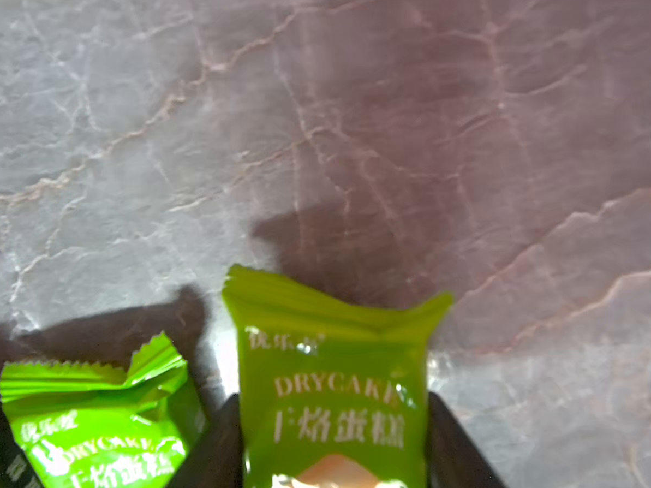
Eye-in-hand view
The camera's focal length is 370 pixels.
Self-check: in my camera frame, up or down to aim at the green packet seen at (x=332, y=359)? -> up
